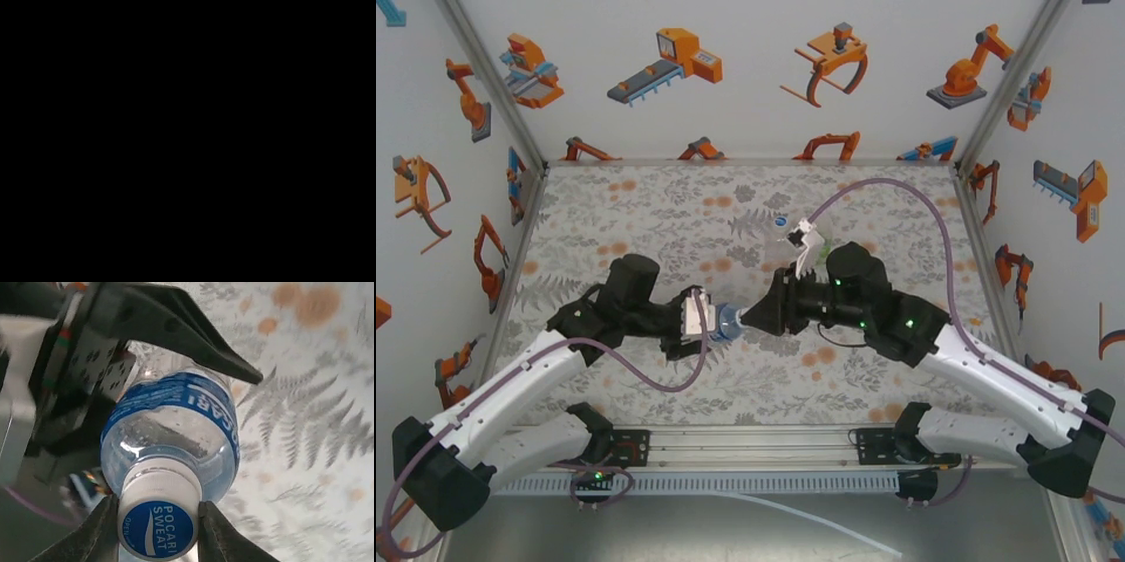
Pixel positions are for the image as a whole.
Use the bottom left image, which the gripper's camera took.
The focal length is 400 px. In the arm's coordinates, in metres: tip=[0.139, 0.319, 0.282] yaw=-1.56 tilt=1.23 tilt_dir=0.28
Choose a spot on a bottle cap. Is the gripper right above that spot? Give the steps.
Bottle cap: pixel (156, 526)
Where the gripper would land: (161, 507)
Offset right in the picture ≈ 0.010 m
Offset up in the picture ≈ -0.009 m
Picture right, in the arm's axes = (cos(yaw), sin(yaw)) = (cos(-1.56), sin(-1.56)) = (0.011, -1.000)
Picture up, in the arm's axes = (-sin(yaw), cos(yaw)) = (1.000, 0.011)
Move = offset right × picture right + offset up × picture up = 0.010 × (0.011, -1.000) + (-0.009) × (1.000, 0.011) = (-0.009, -0.010) m
Target = tip + move = (0.139, 0.319) + (-0.009, -0.010) = (0.130, 0.309) m
Length of the move = √((-0.009)² + (-0.010)²) = 0.013 m
Lined up (within 0.02 m)? 0.013 < 0.02, so yes
